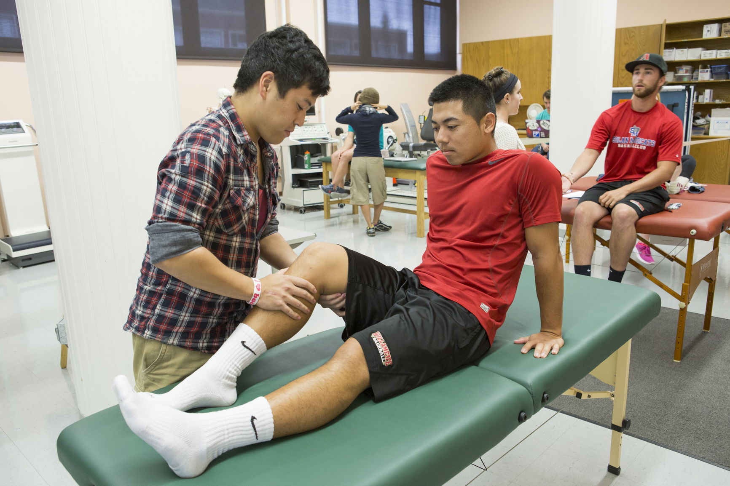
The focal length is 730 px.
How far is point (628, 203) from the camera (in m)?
3.281
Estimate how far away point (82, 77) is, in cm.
223.9
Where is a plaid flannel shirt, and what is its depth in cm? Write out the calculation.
Location: (220, 223)
Edge pixels: (179, 346), (229, 100)
Size in pixels = sqrt((229 - 179)^2 + (346 - 100)^2) = 251 px
Physical size: about 64.2 cm
Distance = focal length * physical size / size in pixels = 730 * 64.2 / 251 = 186.7 cm
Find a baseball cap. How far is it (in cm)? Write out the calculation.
Location: (648, 60)
Edge pixels: (626, 62), (666, 61)
Size in pixels = sqrt((666 - 626)^2 + (62 - 61)^2) = 40 px
Physical size: about 18.0 cm
Distance = focal length * physical size / size in pixels = 730 * 18.0 / 40 = 328.5 cm
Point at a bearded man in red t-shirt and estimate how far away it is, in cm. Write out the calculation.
Location: (626, 166)
Edge pixels: (588, 275), (661, 56)
Size in pixels = sqrt((661 - 588)^2 + (275 - 56)^2) = 231 px
Physical size: about 106.9 cm
Distance = focal length * physical size / size in pixels = 730 * 106.9 / 231 = 337.8 cm
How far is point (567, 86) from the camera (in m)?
4.553
